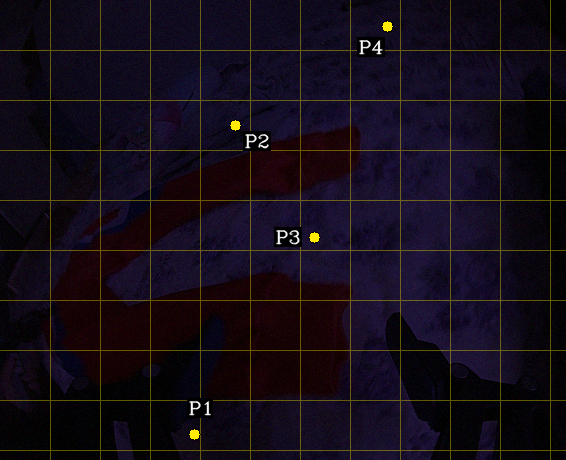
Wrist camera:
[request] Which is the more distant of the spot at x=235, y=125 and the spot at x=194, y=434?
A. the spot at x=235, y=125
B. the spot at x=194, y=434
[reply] A
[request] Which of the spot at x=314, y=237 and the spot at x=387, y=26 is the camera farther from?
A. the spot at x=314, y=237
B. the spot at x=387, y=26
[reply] B
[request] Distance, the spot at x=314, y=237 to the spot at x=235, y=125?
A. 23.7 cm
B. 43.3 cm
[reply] A
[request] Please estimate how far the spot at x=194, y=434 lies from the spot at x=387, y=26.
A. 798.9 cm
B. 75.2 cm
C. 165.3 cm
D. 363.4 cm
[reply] B
